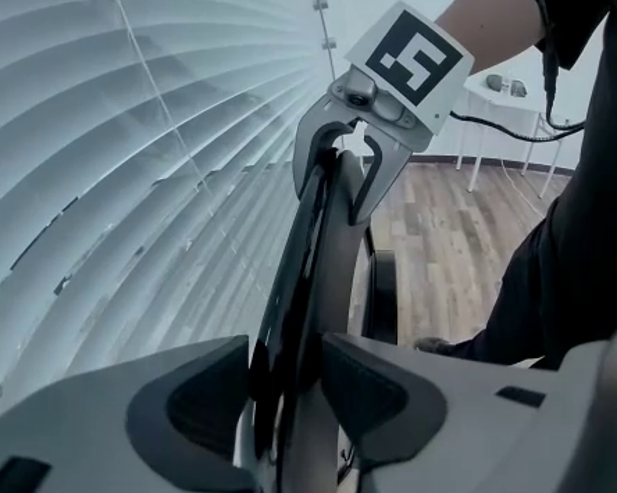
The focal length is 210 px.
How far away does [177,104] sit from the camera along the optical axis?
10.8 cm

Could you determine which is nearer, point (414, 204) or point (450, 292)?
point (450, 292)

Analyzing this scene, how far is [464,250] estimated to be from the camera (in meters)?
1.20

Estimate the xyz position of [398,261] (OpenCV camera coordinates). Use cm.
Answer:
(54.3, 9.5, 124.0)

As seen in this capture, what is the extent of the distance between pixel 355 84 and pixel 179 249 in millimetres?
185

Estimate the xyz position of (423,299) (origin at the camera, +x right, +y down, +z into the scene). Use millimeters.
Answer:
(612, 283, 1055)

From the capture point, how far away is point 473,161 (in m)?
1.73

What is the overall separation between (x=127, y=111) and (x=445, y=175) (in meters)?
2.21

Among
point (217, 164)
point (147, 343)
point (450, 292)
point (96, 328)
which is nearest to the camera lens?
point (96, 328)

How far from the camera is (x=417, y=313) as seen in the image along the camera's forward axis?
3.333ft

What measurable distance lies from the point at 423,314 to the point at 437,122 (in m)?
1.09

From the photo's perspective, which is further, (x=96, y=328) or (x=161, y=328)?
(x=161, y=328)

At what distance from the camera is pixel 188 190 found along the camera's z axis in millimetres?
131

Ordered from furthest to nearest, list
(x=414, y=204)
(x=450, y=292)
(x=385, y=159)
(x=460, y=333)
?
(x=414, y=204) → (x=450, y=292) → (x=460, y=333) → (x=385, y=159)

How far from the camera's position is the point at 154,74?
86 mm

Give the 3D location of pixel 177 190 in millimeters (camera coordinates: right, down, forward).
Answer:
(-88, -37, 122)

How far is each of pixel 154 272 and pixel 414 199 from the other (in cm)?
179.2

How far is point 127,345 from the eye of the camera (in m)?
0.09

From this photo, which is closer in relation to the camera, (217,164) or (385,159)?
(217,164)

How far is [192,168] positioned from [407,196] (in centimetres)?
176.6

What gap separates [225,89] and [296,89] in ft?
0.66

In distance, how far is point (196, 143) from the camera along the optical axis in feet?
0.43

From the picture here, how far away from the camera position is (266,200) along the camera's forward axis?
9.69 inches
